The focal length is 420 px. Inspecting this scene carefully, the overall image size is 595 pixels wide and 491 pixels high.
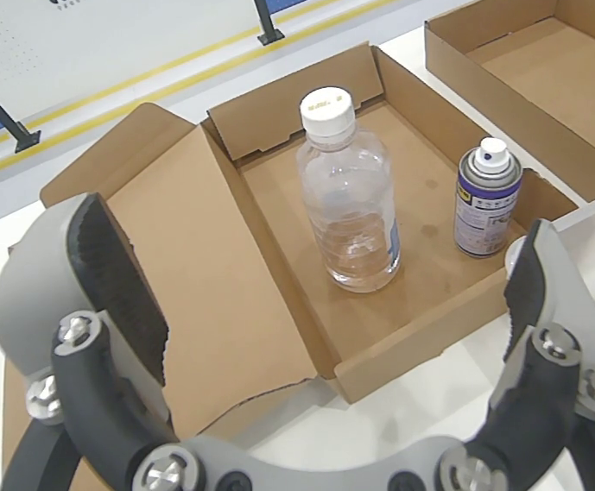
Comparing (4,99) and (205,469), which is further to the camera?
(4,99)

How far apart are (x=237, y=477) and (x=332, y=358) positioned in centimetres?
27.3

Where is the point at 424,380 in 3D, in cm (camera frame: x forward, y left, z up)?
(31.0, -9.3, -9.9)

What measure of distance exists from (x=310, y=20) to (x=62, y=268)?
253.8 centimetres

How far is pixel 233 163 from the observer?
0.489 m

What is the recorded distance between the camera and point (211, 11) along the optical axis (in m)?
2.157

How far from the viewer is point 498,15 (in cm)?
48.3

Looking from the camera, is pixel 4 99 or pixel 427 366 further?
pixel 4 99

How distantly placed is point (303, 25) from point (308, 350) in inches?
93.82

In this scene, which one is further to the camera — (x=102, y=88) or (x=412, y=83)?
(x=102, y=88)

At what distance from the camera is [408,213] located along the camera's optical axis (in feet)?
1.287

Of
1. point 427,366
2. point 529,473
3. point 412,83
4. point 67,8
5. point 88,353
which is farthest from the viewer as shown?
point 67,8

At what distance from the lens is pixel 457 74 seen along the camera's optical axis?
44.2cm

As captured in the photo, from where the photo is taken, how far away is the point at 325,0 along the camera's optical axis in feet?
7.750

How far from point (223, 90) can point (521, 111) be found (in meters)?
1.941

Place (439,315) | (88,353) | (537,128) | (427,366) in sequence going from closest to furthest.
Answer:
(88,353) → (439,315) → (427,366) → (537,128)

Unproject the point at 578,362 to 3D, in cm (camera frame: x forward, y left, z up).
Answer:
(7.8, -5.4, -2.3)

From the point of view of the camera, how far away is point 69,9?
6.328 feet

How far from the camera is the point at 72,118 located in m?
2.285

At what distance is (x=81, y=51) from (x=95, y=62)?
8.6 cm

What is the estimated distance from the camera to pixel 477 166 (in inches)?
10.90

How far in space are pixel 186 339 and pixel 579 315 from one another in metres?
0.273

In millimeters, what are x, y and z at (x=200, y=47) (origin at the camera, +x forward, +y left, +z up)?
(2288, 560, 1130)
